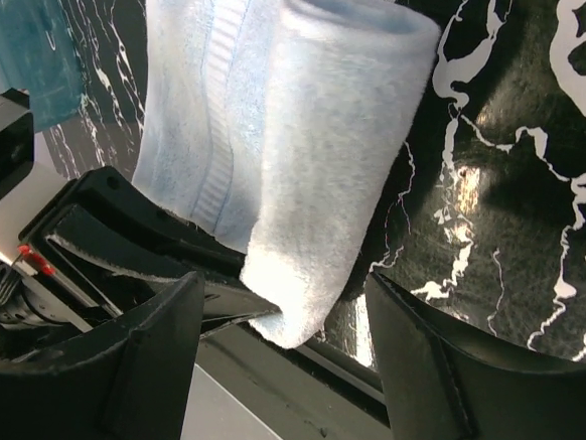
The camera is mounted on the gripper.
- real distance point (x=538, y=362) to point (x=573, y=138): 9.9 cm
- depth at point (x=390, y=293): 11.7 cm
- foreground pick, point (x=156, y=327) vs point (x=538, y=362): Point (x=538, y=362)
